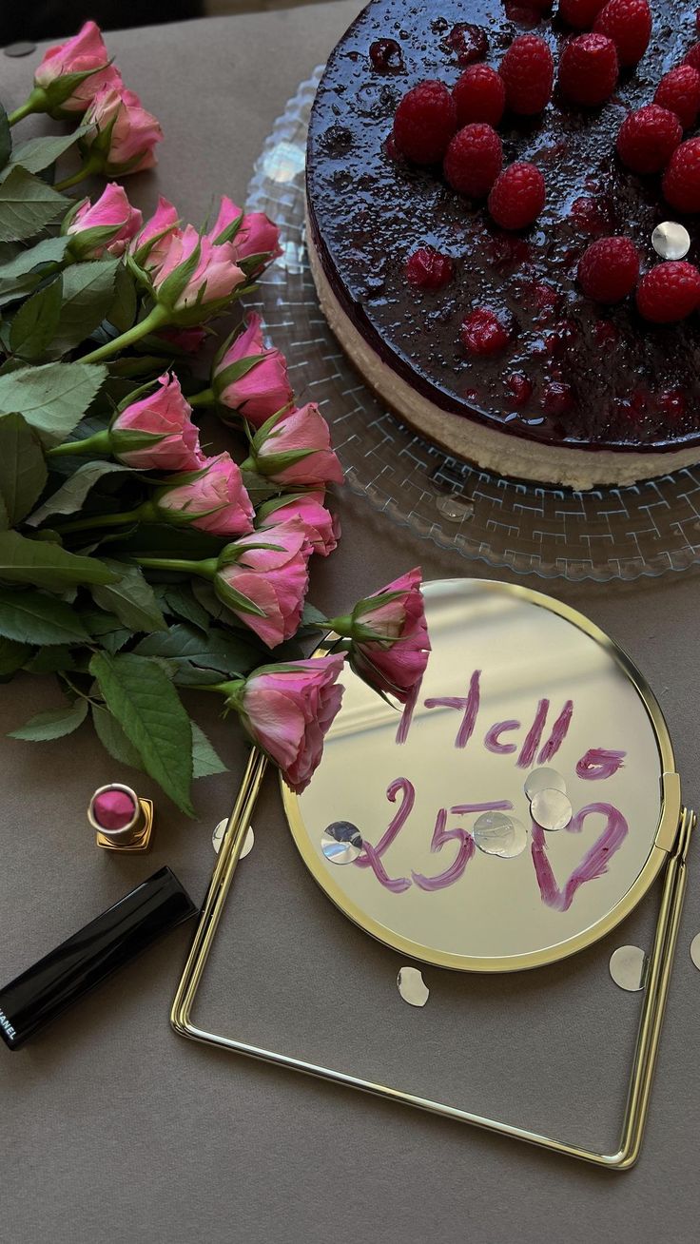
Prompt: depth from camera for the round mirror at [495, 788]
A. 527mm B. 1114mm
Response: A. 527mm

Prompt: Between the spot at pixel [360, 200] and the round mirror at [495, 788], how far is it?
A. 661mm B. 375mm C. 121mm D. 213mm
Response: D. 213mm

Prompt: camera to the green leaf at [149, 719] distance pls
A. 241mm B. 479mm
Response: B. 479mm

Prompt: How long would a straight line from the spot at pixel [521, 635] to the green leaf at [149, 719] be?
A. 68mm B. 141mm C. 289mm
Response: B. 141mm

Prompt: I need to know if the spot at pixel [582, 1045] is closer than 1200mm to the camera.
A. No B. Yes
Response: B. Yes

